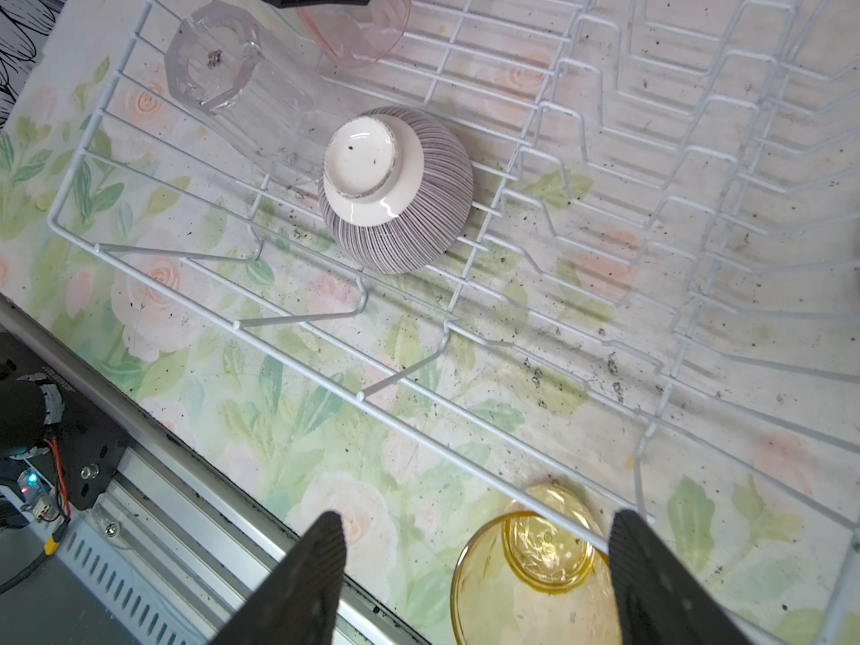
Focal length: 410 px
If someone blew on the dish rack seen at (696, 264) from the side facing away from the middle of the photo, which way would it drift in the image, right or left?
Answer:
left
If the image were mistakenly rotated 180 degrees, which side of centre would the dish rack seen at (696, 264) land on, left or right?
Answer:
left
